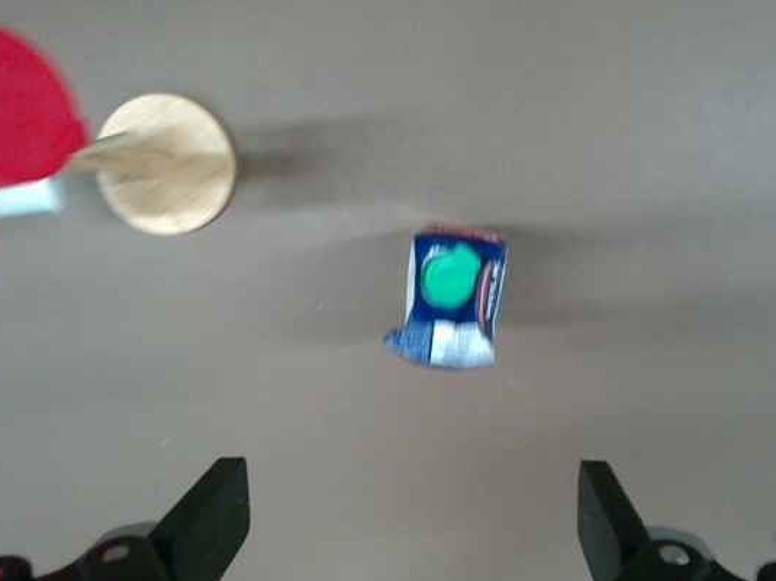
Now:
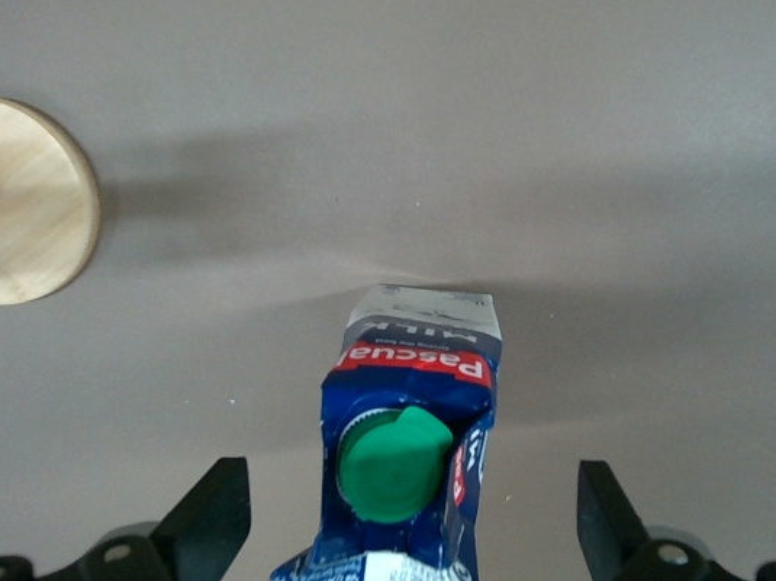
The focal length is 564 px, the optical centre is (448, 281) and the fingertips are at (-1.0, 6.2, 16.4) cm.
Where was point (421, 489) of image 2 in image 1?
[464, 291]
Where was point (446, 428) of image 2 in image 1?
[478, 259]
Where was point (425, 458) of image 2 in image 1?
[467, 272]
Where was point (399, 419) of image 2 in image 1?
[455, 251]
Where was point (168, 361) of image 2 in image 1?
[277, 277]
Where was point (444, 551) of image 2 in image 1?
[475, 321]
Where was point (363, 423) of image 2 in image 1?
[436, 255]
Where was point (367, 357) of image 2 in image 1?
[434, 231]
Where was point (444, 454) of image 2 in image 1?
[476, 273]
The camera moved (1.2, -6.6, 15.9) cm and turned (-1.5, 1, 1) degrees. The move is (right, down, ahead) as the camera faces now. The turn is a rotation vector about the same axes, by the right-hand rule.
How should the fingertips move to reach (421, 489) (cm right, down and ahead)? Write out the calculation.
Match in image 1: (464, 291)
Lens distortion: small
With the camera's turn undone = (464, 291) rotated by (1.5, -1, -1) degrees = (454, 276)
Parallax in y = 276 - 489 = -213 px
Pixels from centre = 276 - 281 = -5 px
Depth = (focal length * move down - pixels from centre * move ahead) / parallax = (564 * (-6.6) - (-5) * 15.9) / (-213) = (-3722.4 - (-79.5)) / (-213) = -3642.9 / (-213) = 17.1 cm
Right of the camera = (x - centre x) * depth / focal length = (421 - 448) * 17.1 / 564 = -0.8 cm
Down from the camera = (y - centre y) * depth / focal length = (489 - 281) * 17.1 / 564 = 6.3 cm
Offset = (right, down, depth) - fingertips = (-0.8, 6.3, 17.1) - (-1.0, 6.2, 16.4) = (0.2, 0.1, 0.7) cm
Between the fingers? maybe
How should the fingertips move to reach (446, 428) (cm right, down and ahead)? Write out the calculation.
Match in image 1: (478, 259)
Lens distortion: small
With the camera's turn undone = (478, 259) rotated by (1.5, -1, -1) degrees = (468, 244)
Parallax in y = 244 - 428 = -184 px
Pixels from centre = 244 - 281 = -37 px
Depth = (focal length * move down - pixels from centre * move ahead) / parallax = (564 * (-6.6) - (-37) * 15.9) / (-184) = (-3722.4 - (-588.3)) / (-184) = -3134.1 / (-184) = 17.0 cm
Right of the camera = (x - centre x) * depth / focal length = (446 - 448) * 17.0 / 564 = -0.1 cm
Down from the camera = (y - centre y) * depth / focal length = (428 - 281) * 17.0 / 564 = 4.4 cm
Offset = (right, down, depth) - fingertips = (-0.1, 4.4, 17.0) - (-1.0, 6.2, 16.4) = (0.9, -1.8, 0.6) cm
Between the fingers? maybe
